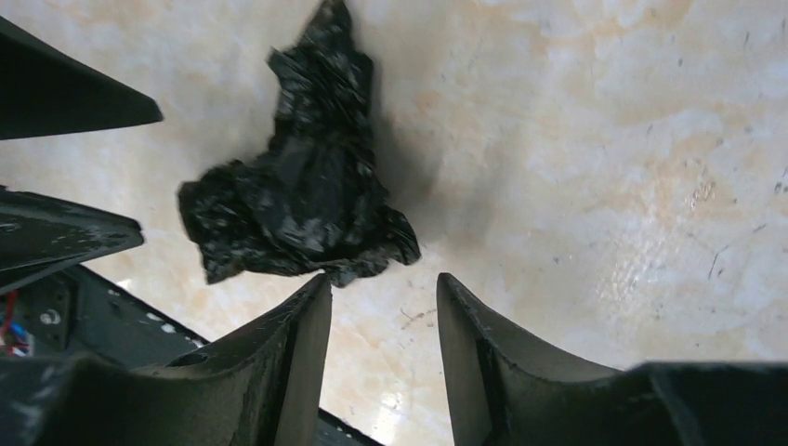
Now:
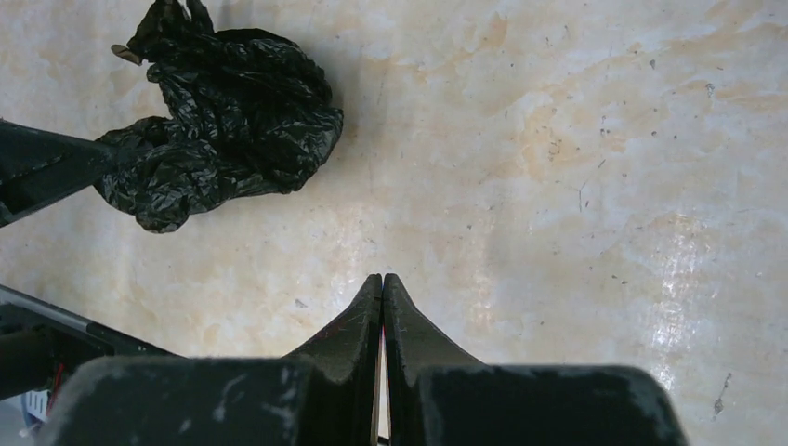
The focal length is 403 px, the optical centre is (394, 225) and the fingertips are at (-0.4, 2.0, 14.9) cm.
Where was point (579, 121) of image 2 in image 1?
[750, 165]
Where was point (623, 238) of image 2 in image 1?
[753, 323]
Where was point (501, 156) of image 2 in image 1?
[624, 184]
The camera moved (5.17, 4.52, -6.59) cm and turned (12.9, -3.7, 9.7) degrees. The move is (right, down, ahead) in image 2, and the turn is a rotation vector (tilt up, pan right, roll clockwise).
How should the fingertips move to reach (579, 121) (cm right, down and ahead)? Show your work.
In image 1: (750, 165)
Lens distortion: small
Corrected for the turn = (750, 165) rotated by (-12.9, 3.7, -9.7) degrees = (781, 192)
Disparity in x = 781 - 579 = 202 px
Pixels from centre = 781 - 394 = 387 px
Depth = (focal length * move right - pixels from centre * move ahead) / disparity = (403 * 5.17 - 387 * (-6.59)) / 202 = (2083.51 - (-2550.33)) / 202 = 4633.84 / 202 = 22.9 cm
Right of the camera = (x - centre x) * depth / focal length = (579 - 394) * 22.9 / 403 = 10.5 cm
Down from the camera = (y - centre y) * depth / focal length = (121 - 225) * 22.9 / 403 = -5.9 cm
Offset = (right, down, depth) - fingertips = (10.5, -5.9, 22.9) - (-0.4, 2.0, 14.9) = (10.9, -7.9, 8.0) cm
Between the fingers? no
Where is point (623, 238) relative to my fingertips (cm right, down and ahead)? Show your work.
In image 1: (753, 323)
Lens distortion: small
Corrected for the turn = (753, 323) rotated by (-12.9, 3.7, -9.7) degrees = (852, 360)
Disparity in x = 852 - 623 = 229 px
Pixels from centre = 852 - 394 = 458 px
Depth = (focal length * move right - pixels from centre * move ahead) / disparity = (403 * 5.17 - 458 * (-6.59)) / 229 = (2083.51 - (-3018.22)) / 229 = 5101.73 / 229 = 22.3 cm
Right of the camera = (x - centre x) * depth / focal length = (623 - 394) * 22.3 / 403 = 12.7 cm
Down from the camera = (y - centre y) * depth / focal length = (238 - 225) * 22.3 / 403 = 0.7 cm
Offset = (right, down, depth) - fingertips = (12.7, 0.7, 22.3) - (-0.4, 2.0, 14.9) = (13.1, -1.3, 7.4) cm
Between the fingers? no
